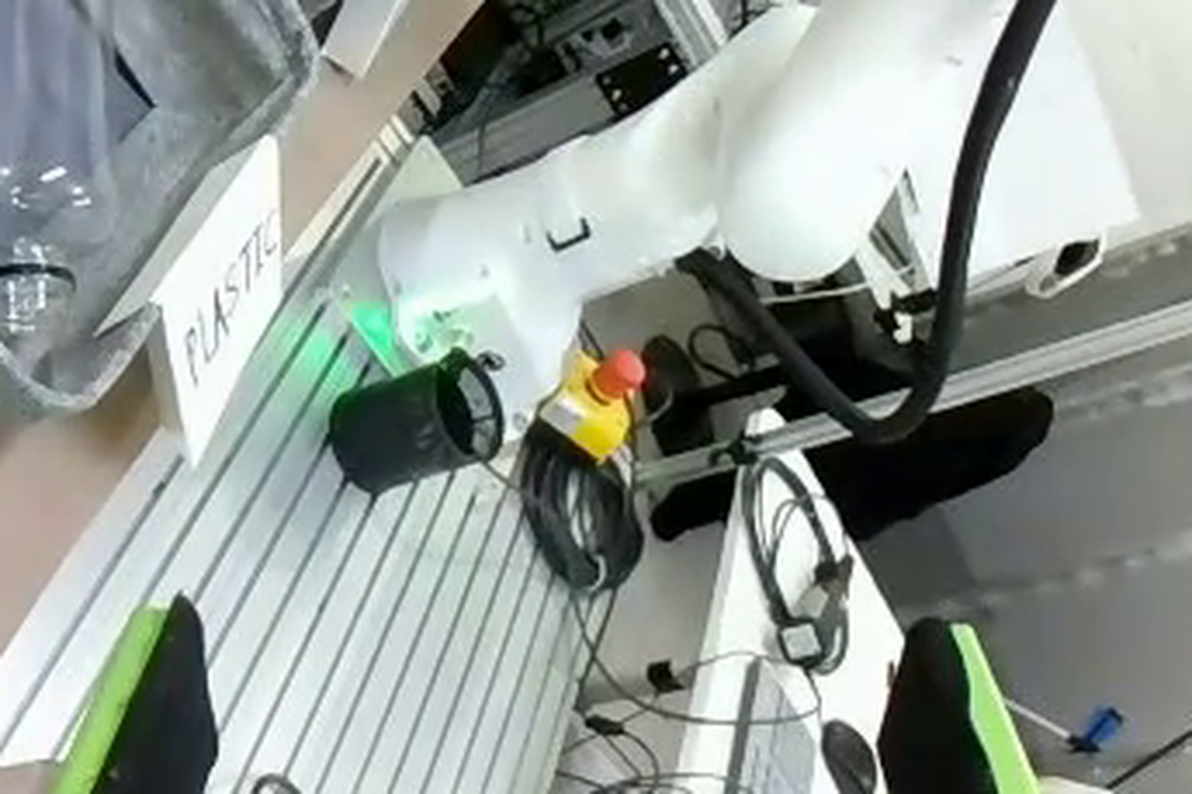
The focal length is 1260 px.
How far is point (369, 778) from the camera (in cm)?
83.3
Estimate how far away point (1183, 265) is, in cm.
409.5
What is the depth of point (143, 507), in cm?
74.7
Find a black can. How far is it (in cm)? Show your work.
Pixel: (407, 428)
Edges: (337, 454), (497, 397)
Span in pixels = √((497 - 337)² + (454 - 397)²) = 170 px
True span ≈ 12.5 cm
Distance = focal length · true span / span in pixels = 1260 · 12.5 / 170 = 92.6 cm
